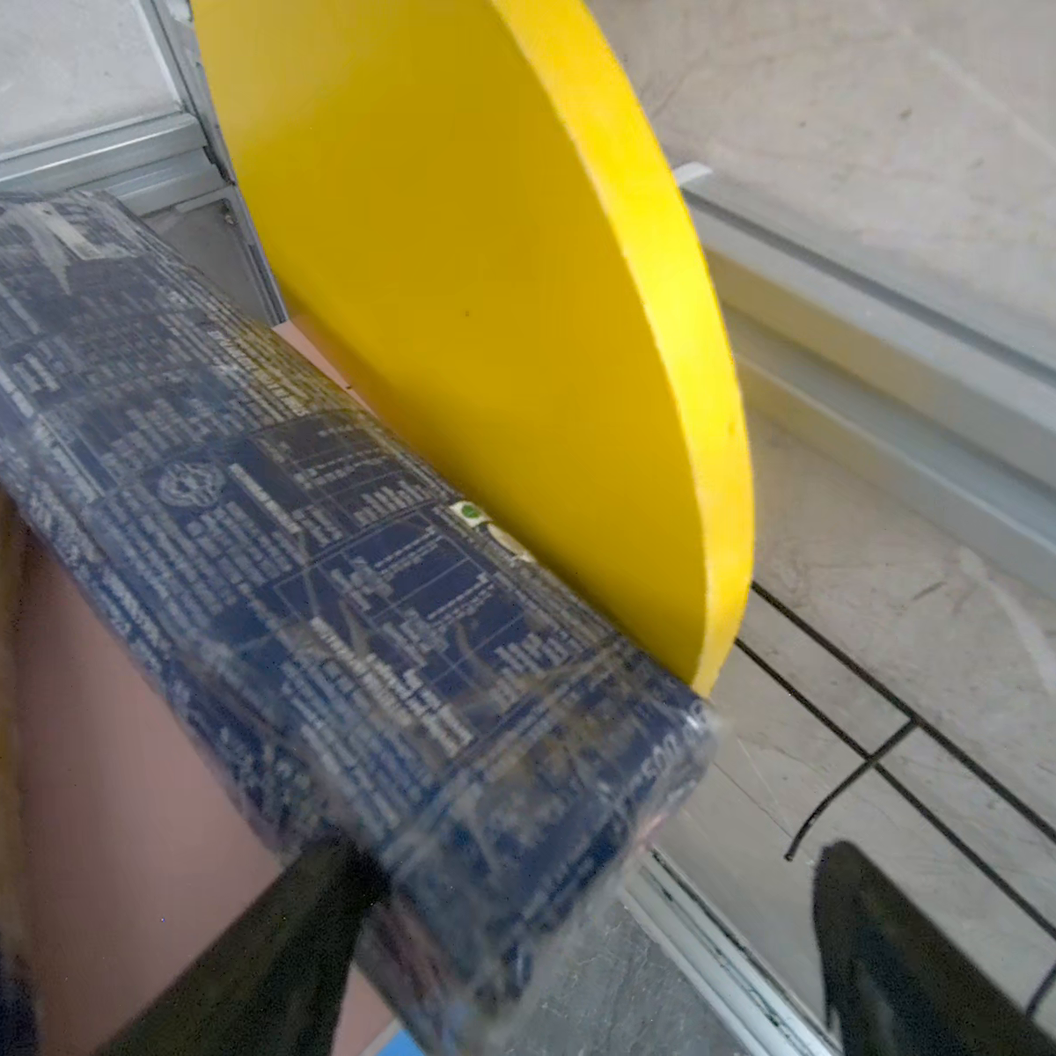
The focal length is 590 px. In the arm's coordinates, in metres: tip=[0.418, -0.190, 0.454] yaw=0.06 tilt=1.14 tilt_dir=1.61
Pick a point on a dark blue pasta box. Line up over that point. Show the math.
Dark blue pasta box: pixel (409, 701)
Spot straight below the gripper: (581, 865)
Gap right in the picture ≈ -0.028 m
Gap up in the picture ≈ 0.020 m
Picture right, in the arm's axes = (cos(yaw), sin(yaw)) = (cos(0.06), sin(0.06)) = (0.998, 0.060)
Picture up, in the arm's axes = (-sin(yaw), cos(yaw)) = (-0.060, 0.998)
Move = gap right × picture right + gap up × picture up = -0.028 × (0.998, 0.060) + 0.020 × (-0.060, 0.998) = (-0.029, 0.018) m
New position = tip + move = (0.418, -0.190) + (-0.029, 0.018) = (0.389, -0.172) m
Distance to move = √((-0.029)² + 0.018²) = 0.034 m
Lined up before the move (within 0.02 m)? 0.034 ≥ 0.02, so no
